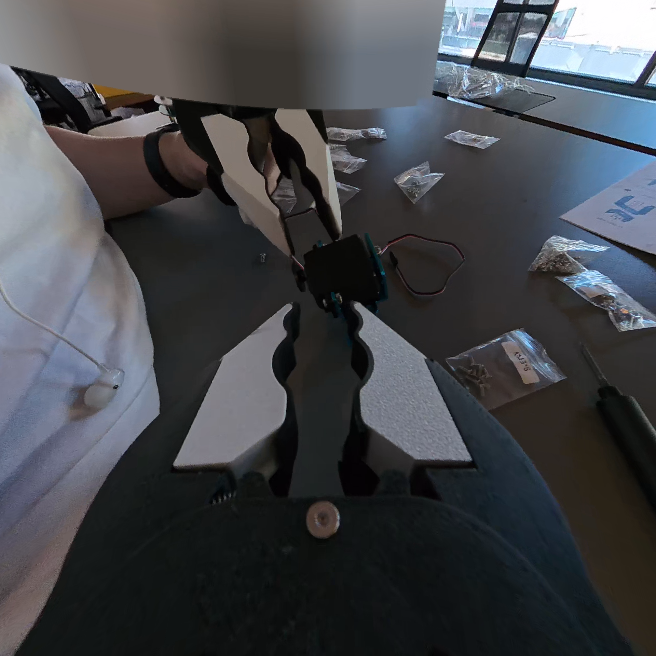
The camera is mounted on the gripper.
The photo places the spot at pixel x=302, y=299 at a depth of 235 mm.
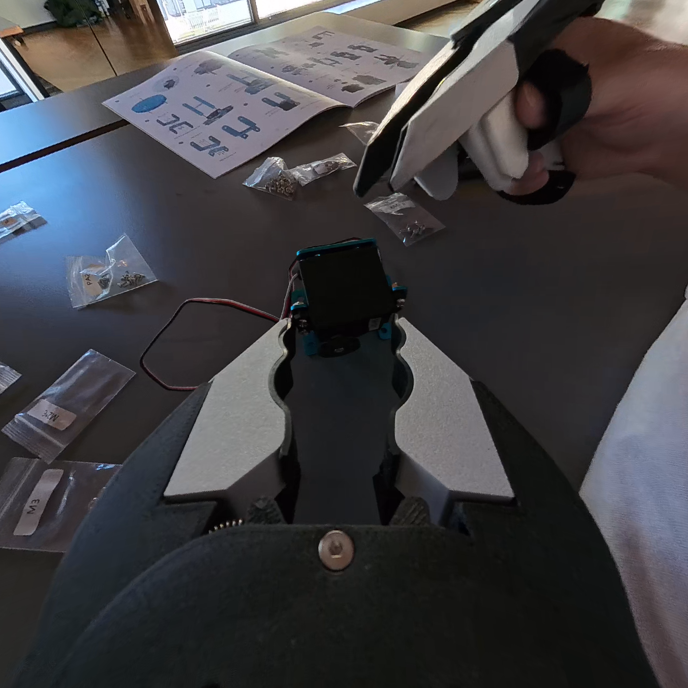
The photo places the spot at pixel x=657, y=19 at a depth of 3142 mm.
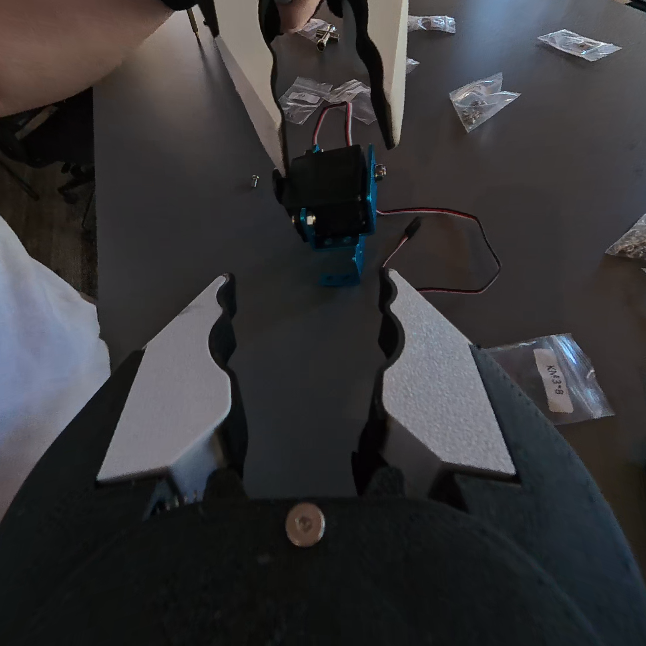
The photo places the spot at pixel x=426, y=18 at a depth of 349 mm.
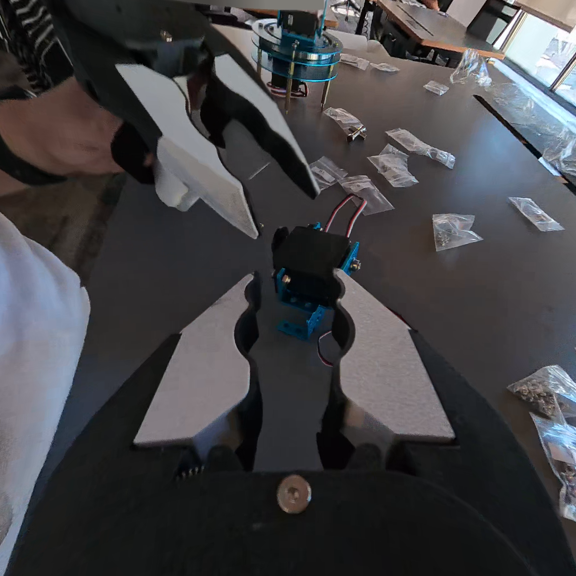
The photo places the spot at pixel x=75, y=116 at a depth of 184 mm.
